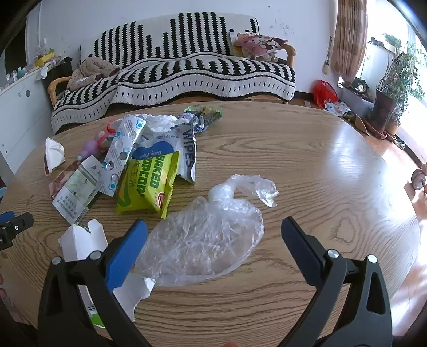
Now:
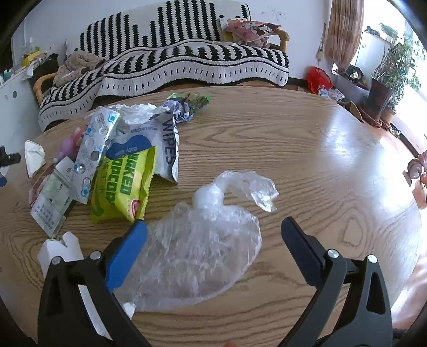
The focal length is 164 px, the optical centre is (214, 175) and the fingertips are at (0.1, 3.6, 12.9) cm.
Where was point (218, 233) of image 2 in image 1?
[229, 221]
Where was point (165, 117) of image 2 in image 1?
[185, 128]
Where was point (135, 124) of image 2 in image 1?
[159, 132]
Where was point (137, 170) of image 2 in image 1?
[163, 170]
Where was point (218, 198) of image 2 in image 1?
[230, 194]
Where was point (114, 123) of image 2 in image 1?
[141, 129]
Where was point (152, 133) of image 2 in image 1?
[174, 140]
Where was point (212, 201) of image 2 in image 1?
[224, 195]
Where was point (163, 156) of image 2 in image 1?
[184, 159]
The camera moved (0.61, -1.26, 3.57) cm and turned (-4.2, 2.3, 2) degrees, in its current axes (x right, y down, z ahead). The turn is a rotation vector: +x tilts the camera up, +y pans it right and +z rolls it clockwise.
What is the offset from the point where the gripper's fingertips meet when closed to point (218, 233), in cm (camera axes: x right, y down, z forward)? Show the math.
Same point in image 1: (229, 221)
Lens distortion: small
Corrected for the turn = (229, 221) rotated by (4.2, -2.3, -2) degrees = (224, 208)
Disparity in y = 208 − 233 = -25 px
Pixels from centre = 208 − 175 = 33 px
Depth = (focal length × move down − pixels from centre × move ahead) / disparity = (164 × (-1.26) − 33 × 3.57) / (-25) = (-206.64 − 117.81) / (-25) = -324.45 / (-25) = 13.0 cm
Right of the camera ≈ 0.3 cm
Down from the camera ≈ 4.9 cm
From the fingertips = (right, down, depth) − fingertips = (0.3, 4.9, 13.0) − (0.1, 3.6, 12.9) = (0.2, 1.3, 0.1) cm
Is that point where the fingertips would close? maybe
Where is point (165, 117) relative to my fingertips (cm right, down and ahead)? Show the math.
Same point in image 1: (185, 128)
Lens distortion: too large to triangulate
Estimated depth ≈ 17.7 cm
Right of the camera ≈ -5.7 cm
Down from the camera ≈ -6.7 cm
From the fingertips = (right, down, depth) − fingertips = (-5.7, -6.7, 17.7) − (0.1, 3.6, 12.9) = (-5.8, -10.3, 4.8) cm
Is that point where the fingertips would close? no
